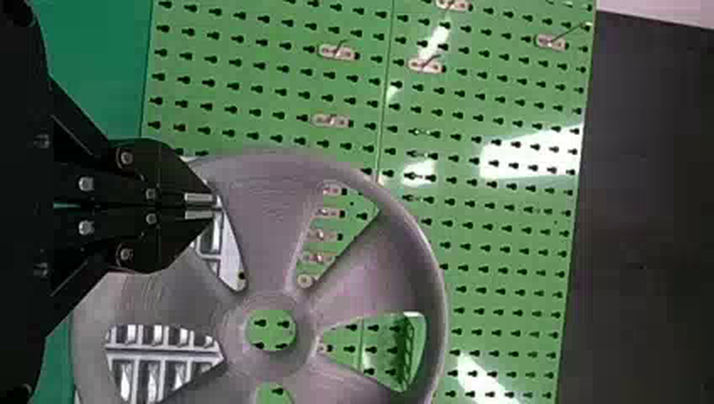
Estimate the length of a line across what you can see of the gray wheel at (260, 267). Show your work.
Physical span: about 18.1 cm
Edges: (260, 152), (260, 382)
Span in pixels = 382 - 152 = 230 px
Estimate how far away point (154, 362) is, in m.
0.606
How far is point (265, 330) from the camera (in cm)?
78.4
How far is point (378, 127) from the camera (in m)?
0.805
